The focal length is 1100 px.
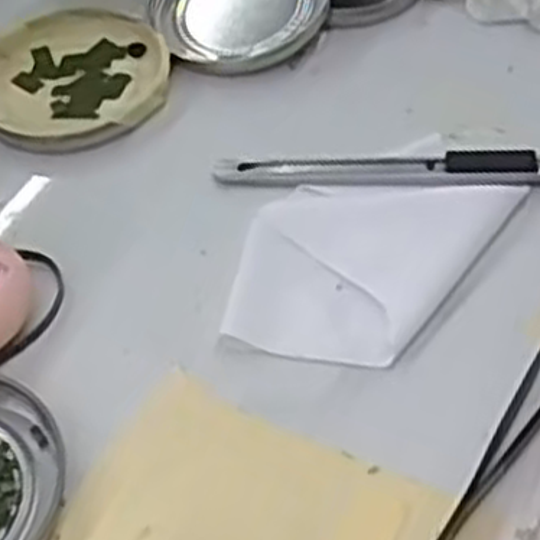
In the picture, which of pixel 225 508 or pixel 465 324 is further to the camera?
pixel 465 324

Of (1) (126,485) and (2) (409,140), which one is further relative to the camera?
(2) (409,140)

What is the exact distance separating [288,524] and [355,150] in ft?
0.489

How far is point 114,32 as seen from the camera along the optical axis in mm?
458

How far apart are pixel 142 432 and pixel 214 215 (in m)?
0.089

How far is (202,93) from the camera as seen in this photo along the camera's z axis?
43.5 centimetres

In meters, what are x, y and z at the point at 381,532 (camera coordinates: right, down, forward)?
(0.031, 0.071, 0.313)

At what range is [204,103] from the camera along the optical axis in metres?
0.432

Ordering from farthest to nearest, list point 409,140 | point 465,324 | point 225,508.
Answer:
point 409,140, point 465,324, point 225,508

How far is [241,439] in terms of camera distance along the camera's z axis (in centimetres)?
33.5

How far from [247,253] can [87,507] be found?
101mm

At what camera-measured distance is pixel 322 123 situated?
415mm

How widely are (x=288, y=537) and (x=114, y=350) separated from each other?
8.6 centimetres

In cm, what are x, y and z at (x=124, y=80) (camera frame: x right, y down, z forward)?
(-5.9, -7.7, 44.4)

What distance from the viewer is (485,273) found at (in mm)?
364

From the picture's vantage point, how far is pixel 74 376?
13.84 inches

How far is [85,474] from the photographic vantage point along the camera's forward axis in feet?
1.077

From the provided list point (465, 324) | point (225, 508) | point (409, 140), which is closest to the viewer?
point (225, 508)

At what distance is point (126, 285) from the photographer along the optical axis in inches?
14.74

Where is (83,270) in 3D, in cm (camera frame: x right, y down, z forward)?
(-6.4, 0.0, 37.9)

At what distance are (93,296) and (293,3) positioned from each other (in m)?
0.166
